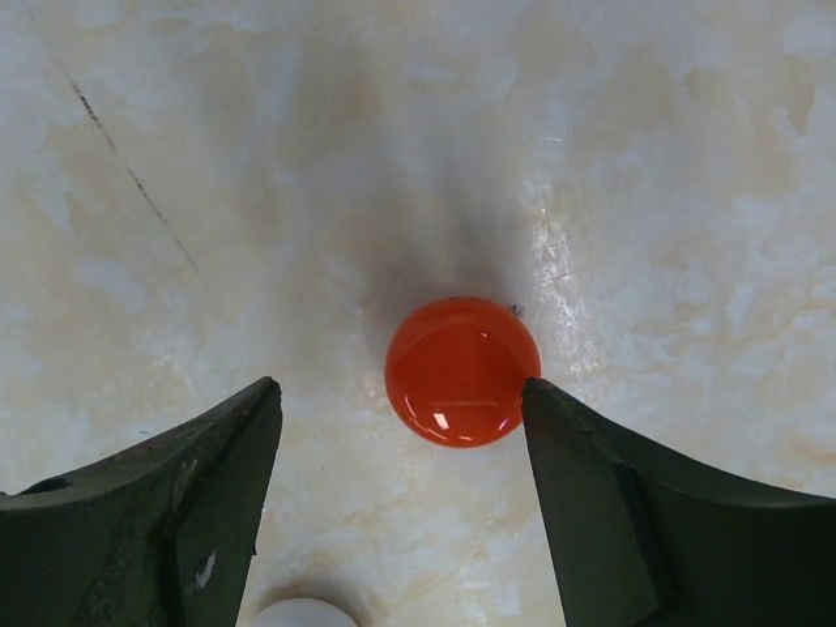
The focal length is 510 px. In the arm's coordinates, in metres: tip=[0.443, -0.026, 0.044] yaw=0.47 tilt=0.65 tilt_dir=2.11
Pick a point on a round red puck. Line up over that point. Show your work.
Round red puck: at (461, 370)
Where the gripper would land: (406, 379)
Gap right in the image: about 0.017 m
Gap up in the image: about 0.004 m
Image right, in the arm's axes = (cos(yaw), sin(yaw)) = (cos(0.47), sin(0.47)) = (0.892, 0.453)
Image up, in the arm's axes = (-sin(yaw), cos(yaw)) = (-0.453, 0.892)
Move = gap right * image right + gap up * image up = 0.017 * (0.892, 0.453) + 0.004 * (-0.453, 0.892) = (0.013, 0.011) m
Goal = tip + move = (0.443, -0.026) + (0.013, 0.011) = (0.456, -0.015) m
Length of the move = sqrt(0.013^2 + 0.011^2) = 0.017 m
Lined up before moving (within 0.02 m)? 0.017 < 0.02, so yes
